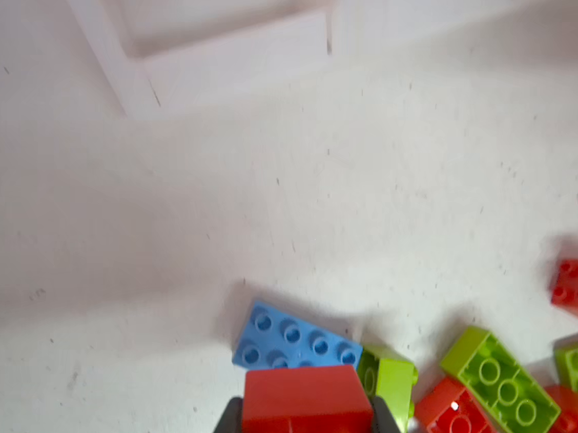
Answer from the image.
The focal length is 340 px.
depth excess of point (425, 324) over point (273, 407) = 13 cm
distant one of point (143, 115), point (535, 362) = Point (535, 362)
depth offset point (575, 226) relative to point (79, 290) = 5 cm
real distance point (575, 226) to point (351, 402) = 24 cm
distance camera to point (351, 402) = 8 cm
